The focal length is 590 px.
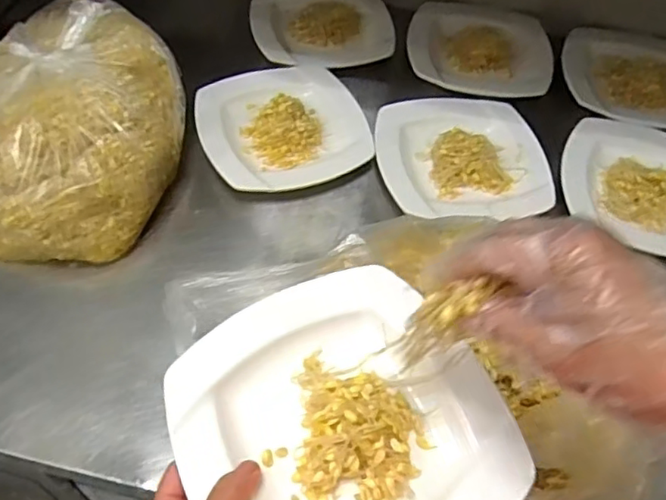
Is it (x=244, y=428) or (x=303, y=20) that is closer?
(x=244, y=428)

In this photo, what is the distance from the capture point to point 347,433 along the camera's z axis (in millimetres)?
368

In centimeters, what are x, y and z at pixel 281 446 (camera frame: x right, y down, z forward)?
(-3.4, 13.0, 39.0)

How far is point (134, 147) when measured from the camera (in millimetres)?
595

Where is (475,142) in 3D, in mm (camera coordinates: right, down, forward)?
(165, -124, 695)

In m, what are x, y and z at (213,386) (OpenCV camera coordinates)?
(-0.081, 0.092, 0.395)

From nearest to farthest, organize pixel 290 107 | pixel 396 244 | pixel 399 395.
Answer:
pixel 399 395 < pixel 396 244 < pixel 290 107

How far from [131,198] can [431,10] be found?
0.514 m

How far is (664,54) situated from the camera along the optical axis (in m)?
0.819

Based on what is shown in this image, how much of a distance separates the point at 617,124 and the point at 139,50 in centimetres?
58.1

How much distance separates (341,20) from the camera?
0.823 metres

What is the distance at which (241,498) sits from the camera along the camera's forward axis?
34.6 cm

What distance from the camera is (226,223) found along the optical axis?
2.156ft

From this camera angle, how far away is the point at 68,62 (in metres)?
0.604

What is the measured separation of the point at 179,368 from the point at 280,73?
1.557 ft

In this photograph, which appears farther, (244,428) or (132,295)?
(132,295)

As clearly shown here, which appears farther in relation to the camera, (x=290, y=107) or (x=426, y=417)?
(x=290, y=107)

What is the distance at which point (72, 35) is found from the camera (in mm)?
615

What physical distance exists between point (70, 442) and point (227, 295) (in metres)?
0.198

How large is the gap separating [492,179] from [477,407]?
1.202ft

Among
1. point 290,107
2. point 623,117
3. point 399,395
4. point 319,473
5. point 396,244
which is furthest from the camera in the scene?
point 623,117

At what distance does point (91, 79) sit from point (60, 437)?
13.80 inches

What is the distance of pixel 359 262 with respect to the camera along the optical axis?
1.715ft
